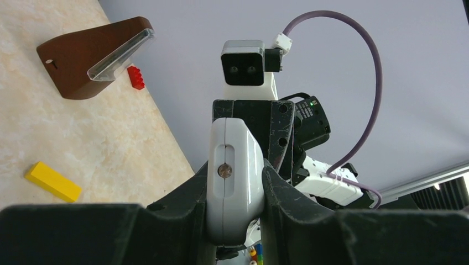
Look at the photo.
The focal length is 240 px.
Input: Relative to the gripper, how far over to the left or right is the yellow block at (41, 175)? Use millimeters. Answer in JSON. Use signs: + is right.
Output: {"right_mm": -282}
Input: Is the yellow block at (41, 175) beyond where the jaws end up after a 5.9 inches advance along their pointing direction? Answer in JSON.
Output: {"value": false}
